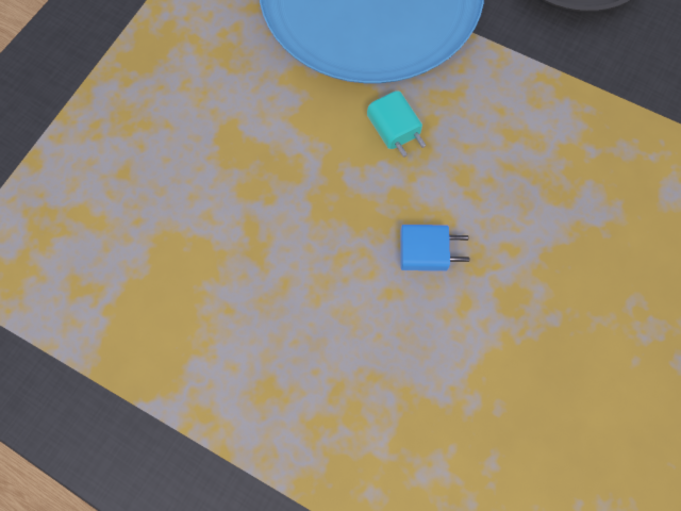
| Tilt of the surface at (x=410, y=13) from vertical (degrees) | 90 |
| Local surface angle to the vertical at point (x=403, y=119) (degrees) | 90 |
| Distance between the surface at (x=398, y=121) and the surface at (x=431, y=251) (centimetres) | 12.0 |
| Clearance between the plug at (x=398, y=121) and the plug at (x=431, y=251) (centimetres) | 6.4 |
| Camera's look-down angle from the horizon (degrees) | 72 |
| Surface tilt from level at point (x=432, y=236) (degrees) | 0 |
